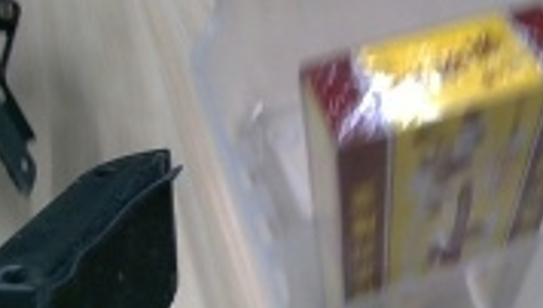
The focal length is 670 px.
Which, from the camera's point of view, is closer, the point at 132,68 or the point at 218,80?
the point at 218,80

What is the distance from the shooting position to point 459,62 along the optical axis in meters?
0.13

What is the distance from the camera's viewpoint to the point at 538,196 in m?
0.16

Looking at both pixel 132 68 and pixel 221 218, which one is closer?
pixel 221 218

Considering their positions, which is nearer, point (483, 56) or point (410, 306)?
point (483, 56)

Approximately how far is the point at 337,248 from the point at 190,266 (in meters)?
0.11

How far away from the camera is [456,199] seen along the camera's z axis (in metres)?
0.15

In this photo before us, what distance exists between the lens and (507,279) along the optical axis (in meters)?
0.19

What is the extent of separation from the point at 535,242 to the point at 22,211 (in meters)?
0.20

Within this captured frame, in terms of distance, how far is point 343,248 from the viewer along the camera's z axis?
5.95 inches

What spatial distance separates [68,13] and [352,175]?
270mm

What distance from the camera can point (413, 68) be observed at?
131mm

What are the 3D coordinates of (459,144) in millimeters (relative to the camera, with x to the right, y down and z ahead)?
(39, -2, 133)

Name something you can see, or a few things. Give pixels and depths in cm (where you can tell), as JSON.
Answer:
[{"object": "wrapped yellow box", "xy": [449, 166], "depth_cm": 13.8}, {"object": "clear plastic tub", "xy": [236, 102]}]

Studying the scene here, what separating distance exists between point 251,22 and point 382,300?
134 millimetres

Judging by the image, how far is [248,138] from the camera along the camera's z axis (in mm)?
286

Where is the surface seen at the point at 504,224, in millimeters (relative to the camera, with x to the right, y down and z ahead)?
(60, 18, 166)

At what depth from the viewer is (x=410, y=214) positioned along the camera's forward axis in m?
0.15
